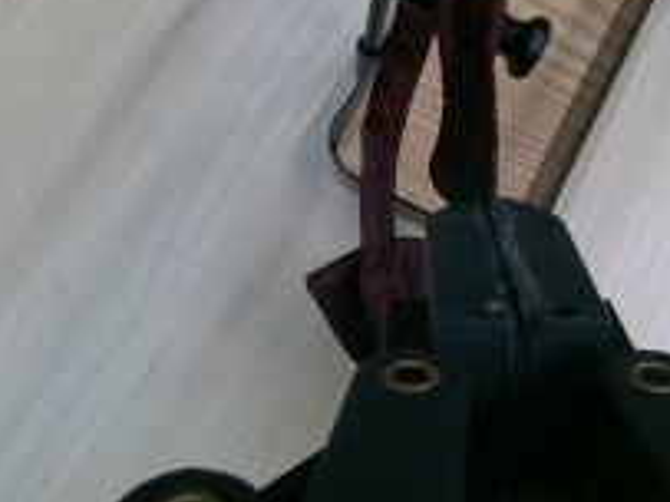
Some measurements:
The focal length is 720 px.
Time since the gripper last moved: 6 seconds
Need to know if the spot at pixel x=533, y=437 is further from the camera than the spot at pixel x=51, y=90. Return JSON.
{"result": false}

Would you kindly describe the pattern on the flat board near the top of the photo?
It has a striped, wood-grain look in light brown.

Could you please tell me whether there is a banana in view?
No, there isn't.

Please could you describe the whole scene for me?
A dark gripper reaches in from the bottom of the photo over a pale surface with a wood-grain look. Dark red, ribbon-like fabric hangs at the gripper's tip. Beyond it is a light brown board with a dark edge and a black knob.

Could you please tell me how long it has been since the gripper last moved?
It has been 6 seconds since the gripper last moved.

